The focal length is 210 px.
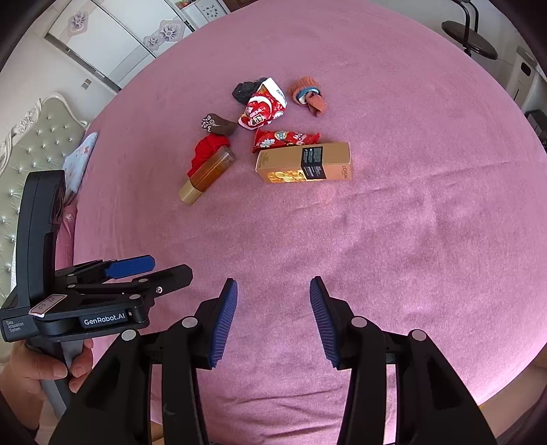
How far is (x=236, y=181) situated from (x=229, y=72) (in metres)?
0.37

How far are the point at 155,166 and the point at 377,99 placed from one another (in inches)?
19.77

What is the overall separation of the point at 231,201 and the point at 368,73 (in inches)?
13.97

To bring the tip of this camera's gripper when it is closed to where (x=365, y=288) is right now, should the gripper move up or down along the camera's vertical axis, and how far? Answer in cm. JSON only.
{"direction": "down", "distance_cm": 3.0}

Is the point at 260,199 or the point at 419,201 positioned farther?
the point at 260,199

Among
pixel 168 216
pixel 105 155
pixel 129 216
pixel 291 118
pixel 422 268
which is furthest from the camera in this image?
pixel 105 155

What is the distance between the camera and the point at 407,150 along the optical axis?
0.23 m

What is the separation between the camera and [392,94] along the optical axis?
25.7 centimetres

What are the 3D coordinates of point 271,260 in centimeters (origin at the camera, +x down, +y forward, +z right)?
(4.0, 27.3, -0.1)

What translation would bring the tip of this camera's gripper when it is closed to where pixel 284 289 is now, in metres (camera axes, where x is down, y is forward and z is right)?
(0.039, 0.128, 0.014)

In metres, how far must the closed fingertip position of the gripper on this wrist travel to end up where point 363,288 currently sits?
0.14

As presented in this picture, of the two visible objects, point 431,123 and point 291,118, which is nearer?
point 431,123

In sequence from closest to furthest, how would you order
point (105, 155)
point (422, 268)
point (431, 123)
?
point (422, 268) → point (431, 123) → point (105, 155)

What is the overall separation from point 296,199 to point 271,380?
24.8cm

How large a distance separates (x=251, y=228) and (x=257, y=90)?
0.24 m

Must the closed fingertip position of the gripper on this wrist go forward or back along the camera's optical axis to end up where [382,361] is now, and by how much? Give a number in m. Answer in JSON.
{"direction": "back", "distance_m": 0.075}

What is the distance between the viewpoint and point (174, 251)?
34.9 cm

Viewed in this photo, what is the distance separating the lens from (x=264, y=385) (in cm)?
22.7

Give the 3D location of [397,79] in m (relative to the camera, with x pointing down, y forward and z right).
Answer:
(-0.276, 0.259, 0.228)

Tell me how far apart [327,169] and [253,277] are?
16.9 centimetres

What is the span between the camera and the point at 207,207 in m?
0.34

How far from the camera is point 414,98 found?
0.24 meters

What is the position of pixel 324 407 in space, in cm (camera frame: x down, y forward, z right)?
(22.1, 18.7, 6.5)

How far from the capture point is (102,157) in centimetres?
71.4

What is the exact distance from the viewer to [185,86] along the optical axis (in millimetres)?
527

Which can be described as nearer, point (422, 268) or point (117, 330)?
point (117, 330)

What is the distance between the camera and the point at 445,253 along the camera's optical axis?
7.32 inches
